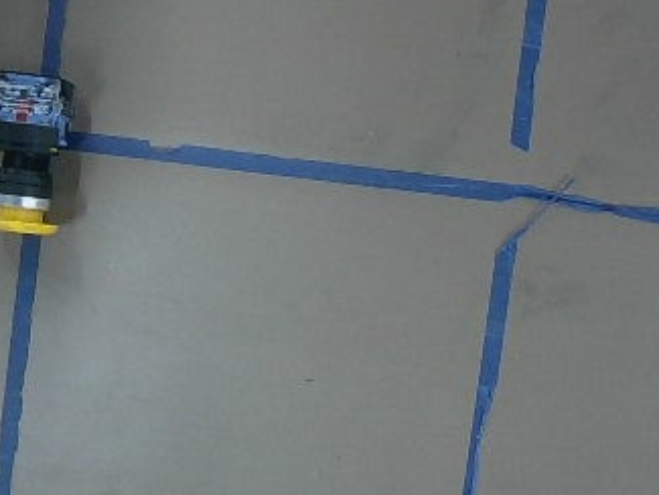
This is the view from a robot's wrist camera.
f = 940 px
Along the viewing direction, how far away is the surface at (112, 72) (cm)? 48.3 centimeters.
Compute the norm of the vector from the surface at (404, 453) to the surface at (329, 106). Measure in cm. 18.5 centimeters.
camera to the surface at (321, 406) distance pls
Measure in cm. 49.6 centimeters.
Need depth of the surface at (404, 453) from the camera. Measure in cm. 49.8 centimeters.
